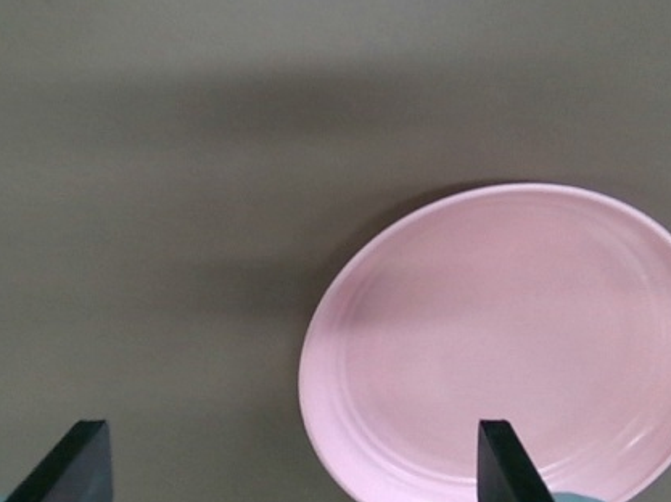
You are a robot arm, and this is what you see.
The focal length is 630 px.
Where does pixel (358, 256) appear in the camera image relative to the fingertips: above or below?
above
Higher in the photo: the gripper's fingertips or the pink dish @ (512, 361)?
the pink dish @ (512, 361)
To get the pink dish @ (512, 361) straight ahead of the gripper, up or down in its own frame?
down
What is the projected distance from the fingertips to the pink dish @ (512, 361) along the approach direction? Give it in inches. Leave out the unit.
6.0
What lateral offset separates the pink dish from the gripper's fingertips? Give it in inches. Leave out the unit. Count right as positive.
4.0
